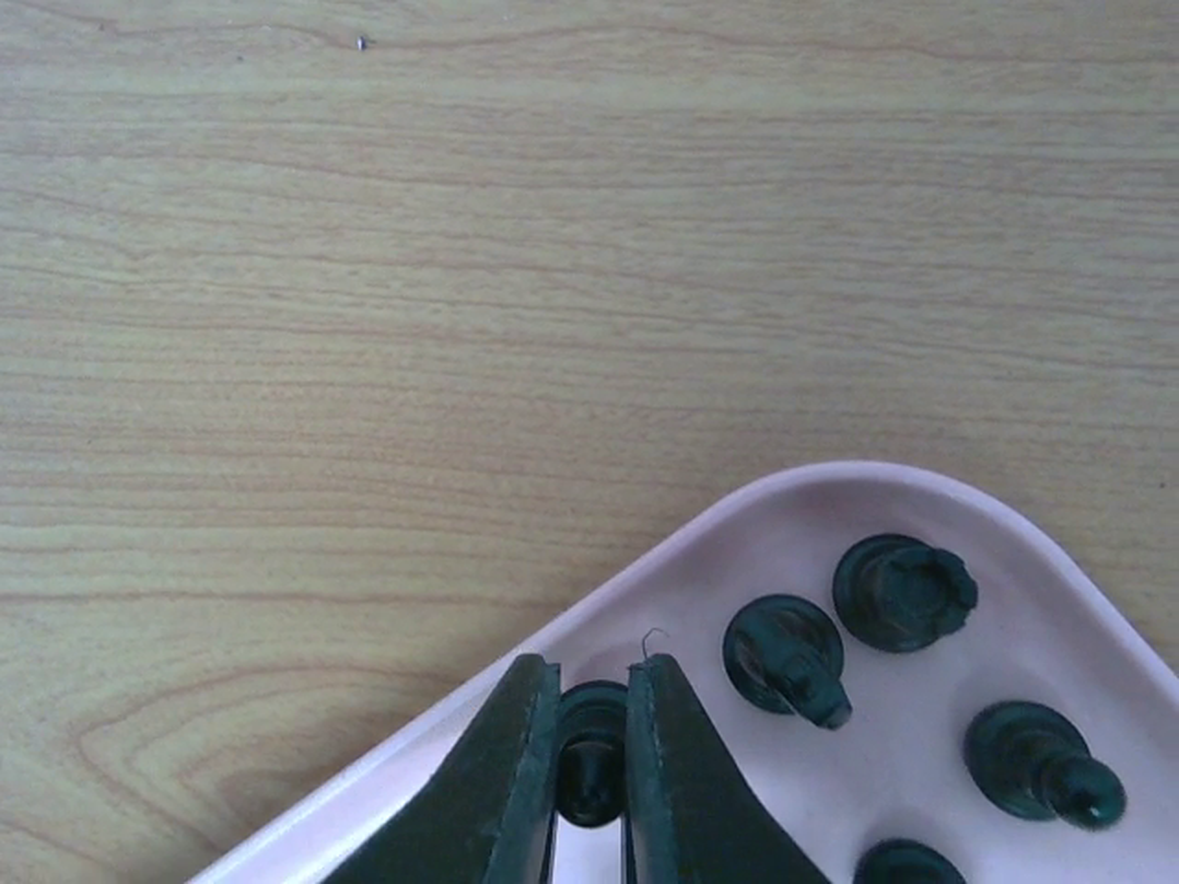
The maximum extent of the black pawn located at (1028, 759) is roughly 0.020 m.
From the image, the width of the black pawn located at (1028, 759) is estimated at 0.014 m.
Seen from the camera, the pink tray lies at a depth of 0.102 m.
